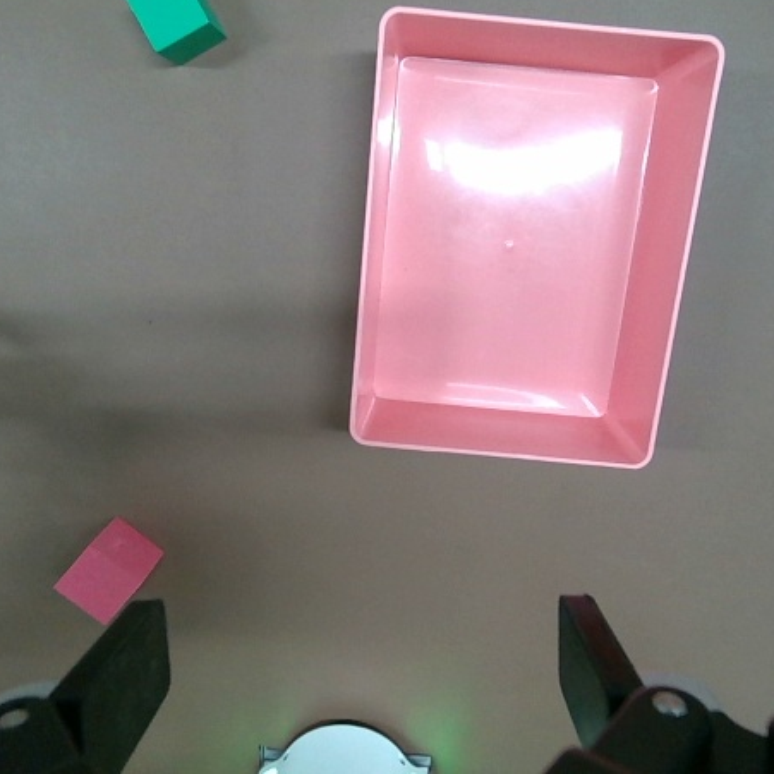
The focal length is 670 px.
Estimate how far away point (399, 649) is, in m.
0.684
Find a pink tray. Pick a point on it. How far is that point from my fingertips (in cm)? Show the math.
Where the fingertips would meet: pixel (363, 606), depth ≈ 16.4 cm
Pink tray: pixel (682, 260), depth ≈ 48.8 cm
Ahead = object depth - fingertip depth = 48.8 - 16.4 = 32.4 cm
Right of the fingertips ≈ 21.3 cm
Down from the fingertips ≈ -13.7 cm
Straight-line distance = √(ahead² + right² + down²) = √(32.4² + 21.3² + (-13.7)²) = 41.1 cm
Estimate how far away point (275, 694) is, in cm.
70.1
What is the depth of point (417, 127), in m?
0.563
